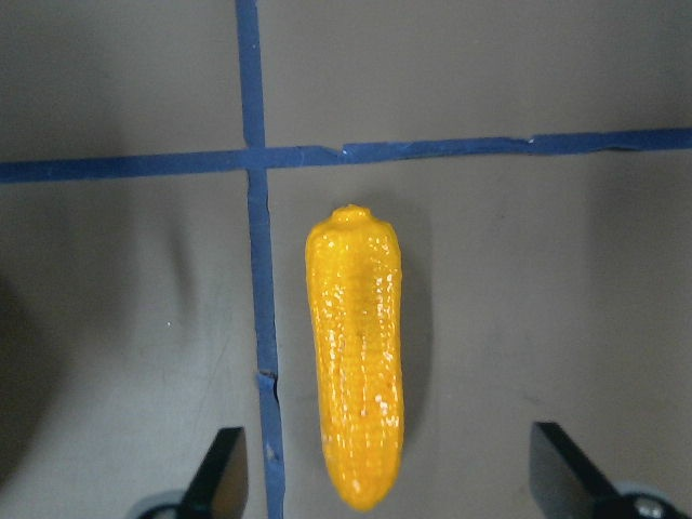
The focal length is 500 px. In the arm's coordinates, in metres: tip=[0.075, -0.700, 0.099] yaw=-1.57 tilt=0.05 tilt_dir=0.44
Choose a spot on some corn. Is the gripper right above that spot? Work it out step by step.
Corn: pixel (357, 369)
Where the gripper would land: (380, 393)
Gap right in the image ≈ -0.009 m
Gap up in the image ≈ 0.011 m
Image right, in the arm's axes = (cos(yaw), sin(yaw)) = (cos(-1.57), sin(-1.57)) = (0.001, -1.000)
Image up, in the arm's axes = (-sin(yaw), cos(yaw)) = (1.000, 0.001)
Move = gap right × image right + gap up × image up = -0.009 × (0.001, -1.000) + 0.011 × (1.000, 0.001) = (0.011, 0.009) m
New position = tip + move = (0.075, -0.700) + (0.011, 0.009) = (0.086, -0.691) m
Distance to move = √(0.011² + 0.009²) = 0.014 m
Lined up (within 0.02 m)? 0.014 < 0.02, so yes
